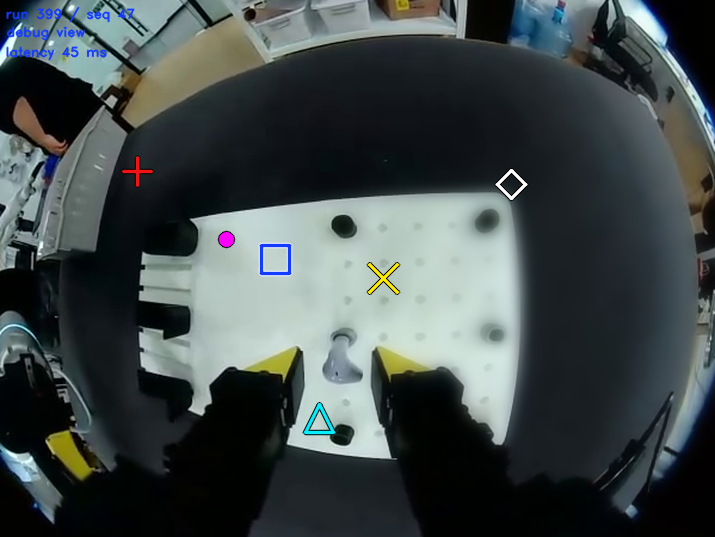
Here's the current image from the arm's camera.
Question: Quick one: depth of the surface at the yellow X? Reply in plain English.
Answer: It's about 13.5 centimetres away.

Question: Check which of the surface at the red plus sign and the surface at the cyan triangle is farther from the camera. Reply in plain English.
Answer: The surface at the red plus sign, by depth.

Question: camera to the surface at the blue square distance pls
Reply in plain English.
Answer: That's 14.8 centimetres.

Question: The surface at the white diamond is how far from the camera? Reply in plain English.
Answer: 13.1 centimetres, roughly.

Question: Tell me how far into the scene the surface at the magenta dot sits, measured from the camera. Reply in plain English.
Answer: 15.7 centimetres.

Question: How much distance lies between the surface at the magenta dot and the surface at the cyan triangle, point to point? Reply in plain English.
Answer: I get 13.2 centimetres.

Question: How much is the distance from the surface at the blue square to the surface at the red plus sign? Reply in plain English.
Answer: That's roughly 26.7 centimetres.

